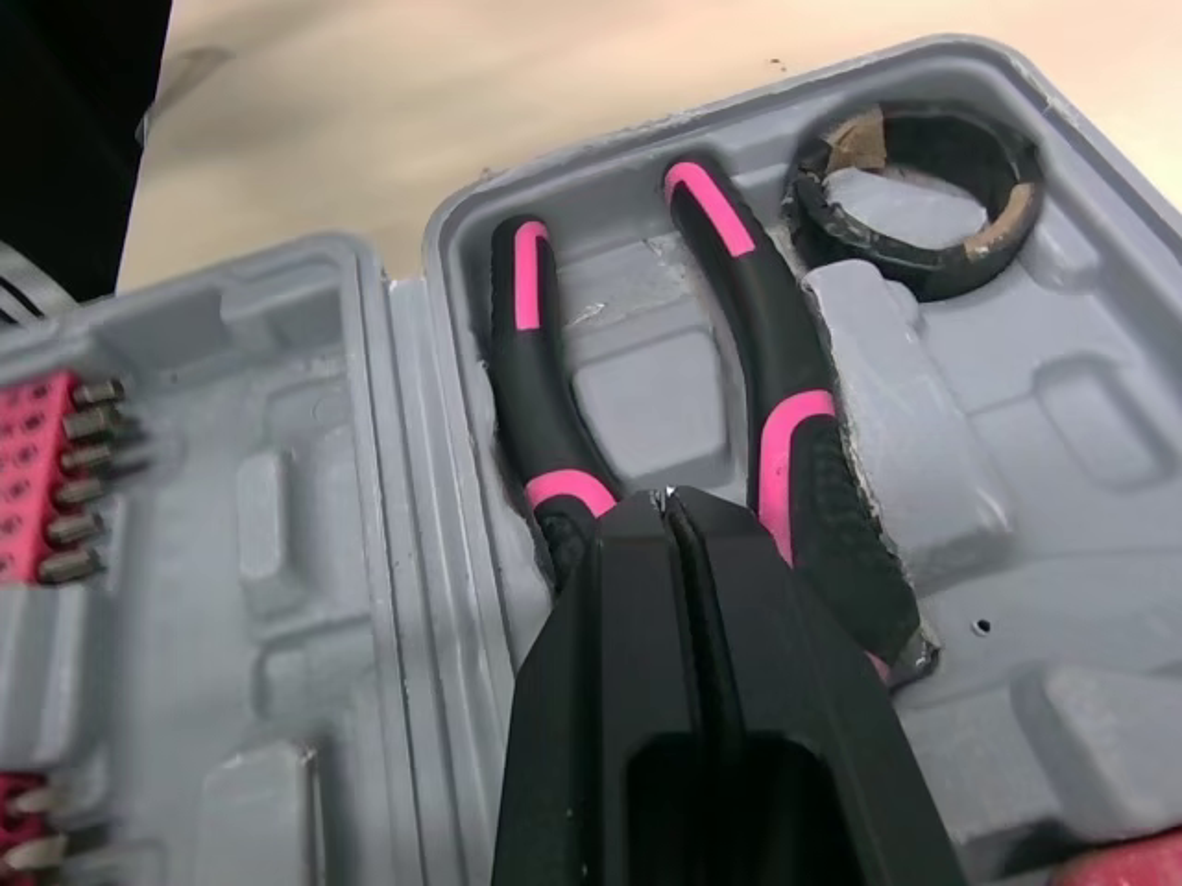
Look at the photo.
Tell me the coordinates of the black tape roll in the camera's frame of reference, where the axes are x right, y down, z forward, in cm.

[6.7, -6.0, 14.3]

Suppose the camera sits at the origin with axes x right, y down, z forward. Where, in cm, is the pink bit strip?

[1.6, -5.2, 13.9]

